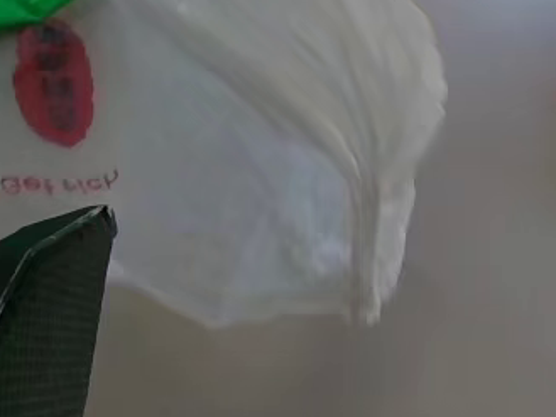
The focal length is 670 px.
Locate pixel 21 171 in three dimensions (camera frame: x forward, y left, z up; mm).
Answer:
(211, 81, 12)

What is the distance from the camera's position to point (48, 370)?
7.8 centimetres

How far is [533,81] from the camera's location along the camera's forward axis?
0.343 metres

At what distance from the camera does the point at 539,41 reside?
0.369 m

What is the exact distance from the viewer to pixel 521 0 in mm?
391

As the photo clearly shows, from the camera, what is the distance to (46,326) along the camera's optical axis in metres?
0.078

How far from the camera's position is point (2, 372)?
0.066 meters

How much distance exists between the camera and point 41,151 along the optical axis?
0.218 metres

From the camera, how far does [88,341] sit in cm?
9.5

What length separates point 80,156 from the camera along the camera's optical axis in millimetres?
220

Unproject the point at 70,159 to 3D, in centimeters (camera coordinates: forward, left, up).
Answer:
(21.9, 6.8, 1.6)

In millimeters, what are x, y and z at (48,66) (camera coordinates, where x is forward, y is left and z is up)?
(232, 81, 50)
